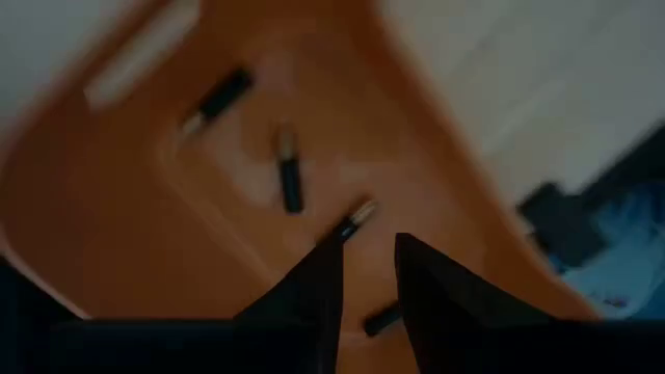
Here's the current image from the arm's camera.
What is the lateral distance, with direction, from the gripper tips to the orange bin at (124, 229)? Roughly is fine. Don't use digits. left ten centimetres
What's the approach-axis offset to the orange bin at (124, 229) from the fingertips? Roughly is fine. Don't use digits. three centimetres
